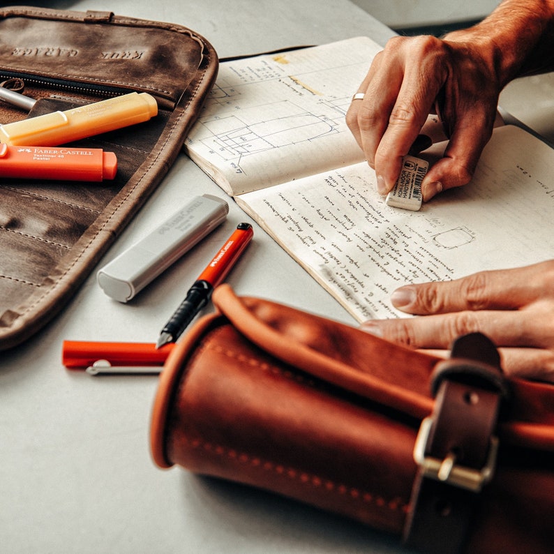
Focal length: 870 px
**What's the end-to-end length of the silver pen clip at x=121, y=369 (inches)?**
1.7

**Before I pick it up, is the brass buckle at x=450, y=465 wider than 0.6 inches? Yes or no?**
yes

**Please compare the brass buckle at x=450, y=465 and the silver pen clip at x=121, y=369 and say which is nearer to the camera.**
brass buckle

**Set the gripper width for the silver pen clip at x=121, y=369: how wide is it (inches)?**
0.2

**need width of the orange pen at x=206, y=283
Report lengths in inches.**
0.5

